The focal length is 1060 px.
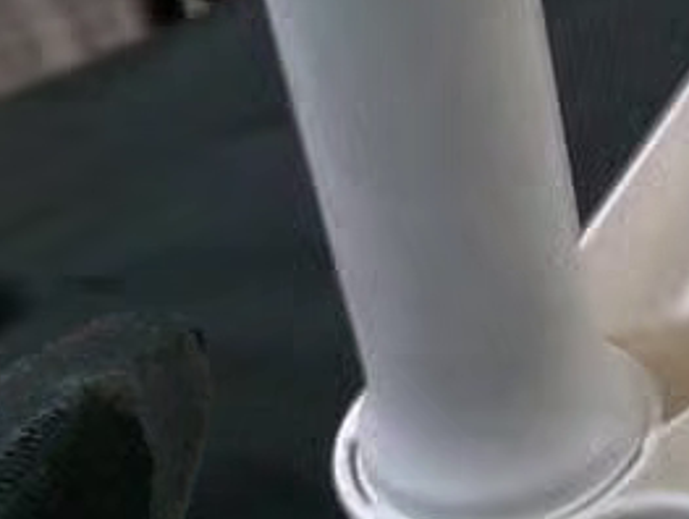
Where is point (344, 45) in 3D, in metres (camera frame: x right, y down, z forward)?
(0.000, -0.030, 0.148)

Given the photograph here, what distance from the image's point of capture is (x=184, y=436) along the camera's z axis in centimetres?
9.4

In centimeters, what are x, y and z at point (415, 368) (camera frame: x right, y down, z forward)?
(1.2, 1.7, 17.1)

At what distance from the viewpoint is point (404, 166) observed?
6.04 inches

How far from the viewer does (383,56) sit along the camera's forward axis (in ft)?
0.48

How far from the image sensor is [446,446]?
175 millimetres

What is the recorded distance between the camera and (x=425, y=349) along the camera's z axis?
0.17 m

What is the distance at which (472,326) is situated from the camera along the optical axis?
0.17 m

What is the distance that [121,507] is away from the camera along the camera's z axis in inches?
3.20

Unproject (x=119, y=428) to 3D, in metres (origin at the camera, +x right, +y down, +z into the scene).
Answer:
(-0.016, 0.012, 0.081)

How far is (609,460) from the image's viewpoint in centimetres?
17.5

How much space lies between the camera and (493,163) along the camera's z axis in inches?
6.07
